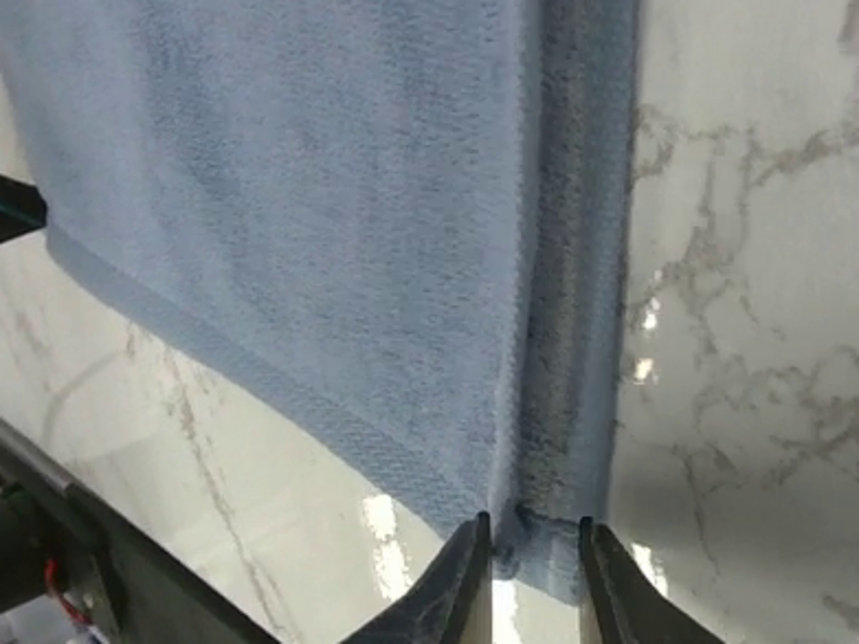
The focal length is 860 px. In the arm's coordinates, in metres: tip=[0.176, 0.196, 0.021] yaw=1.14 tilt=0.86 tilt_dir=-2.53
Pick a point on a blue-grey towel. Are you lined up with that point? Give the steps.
Blue-grey towel: at (321, 121)
Going straight down, the gripper lands at: (568, 521)
Gap right in the image: about -0.065 m
Gap up in the image: about 0.063 m
Image right, in the arm's axes = (cos(yaw), sin(yaw)) = (cos(1.14), sin(1.14)) = (0.418, 0.909)
Image up, in the arm's axes = (-sin(yaw), cos(yaw)) = (-0.909, 0.418)
Move = gap right * image right + gap up * image up = -0.065 * (0.418, 0.909) + 0.063 * (-0.909, 0.418) = (-0.084, -0.033) m
Goal = tip + move = (0.176, 0.196) + (-0.084, -0.033) = (0.092, 0.163) m
Length of the move = sqrt((-0.084)^2 + (-0.033)^2) = 0.090 m
Lined up (within 0.02 m)? 0.090 >= 0.02, so no
